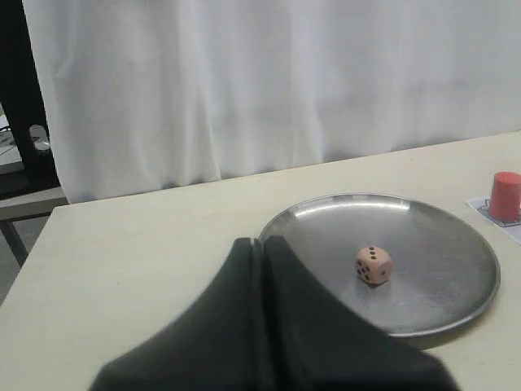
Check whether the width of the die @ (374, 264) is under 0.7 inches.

no

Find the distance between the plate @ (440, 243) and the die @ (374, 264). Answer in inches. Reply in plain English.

Around 4.4 inches, point to point.

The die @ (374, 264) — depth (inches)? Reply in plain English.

I'd estimate 15.7 inches.

